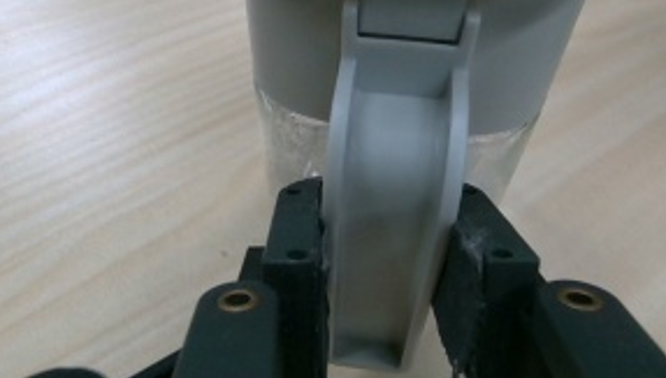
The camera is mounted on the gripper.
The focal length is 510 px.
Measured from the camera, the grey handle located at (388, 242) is 9.0cm away.
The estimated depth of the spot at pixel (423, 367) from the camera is 14.8cm.
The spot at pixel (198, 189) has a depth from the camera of 19.0cm.
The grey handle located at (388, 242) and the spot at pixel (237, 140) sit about 13.0cm from each other.
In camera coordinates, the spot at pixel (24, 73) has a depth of 23.2cm.
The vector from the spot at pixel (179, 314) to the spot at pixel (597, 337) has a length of 12.6cm.
